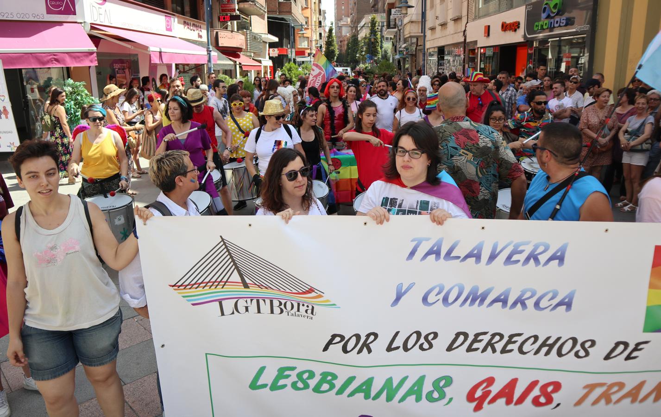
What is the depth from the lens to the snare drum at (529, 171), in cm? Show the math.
Edge pixels: (522, 159), (530, 183)
True size across the view ≈ 28.4 cm
Size in the image = √((530 − 522)² + (183 − 159)²) = 25 px
Focal length ≈ 510 px
Depth = focal length × true size / size in the image = 510 × 28.4 / 25 = 579.4 cm
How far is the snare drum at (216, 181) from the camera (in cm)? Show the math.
Edge pixels: (214, 169), (221, 190)
True size across the view ≈ 25.8 cm
Size in the image = √((221 − 214)² + (190 − 169)²) = 22 px
Depth = focal length × true size / size in the image = 510 × 25.8 / 22 = 598.1 cm
